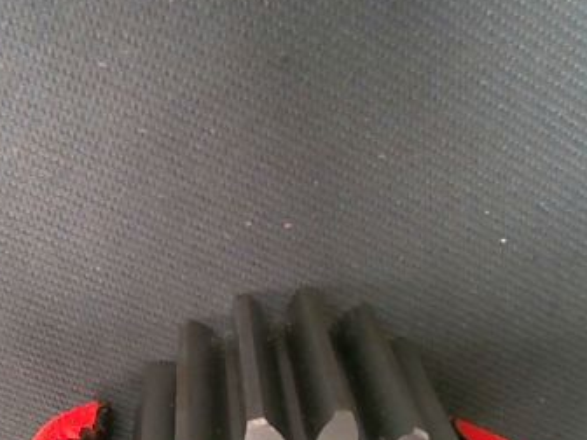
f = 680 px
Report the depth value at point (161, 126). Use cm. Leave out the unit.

7.3

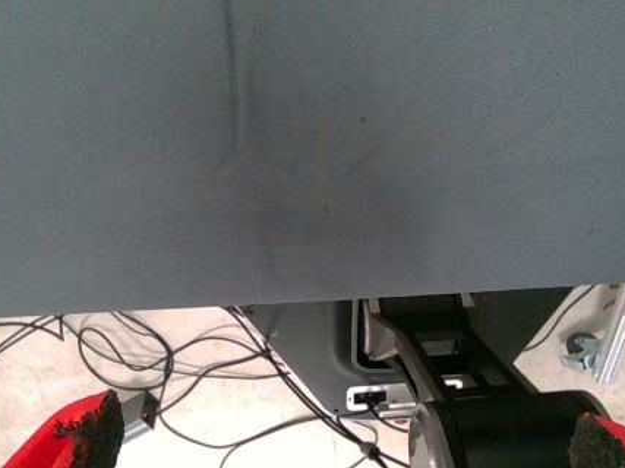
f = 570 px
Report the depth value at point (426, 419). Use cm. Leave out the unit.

53.9

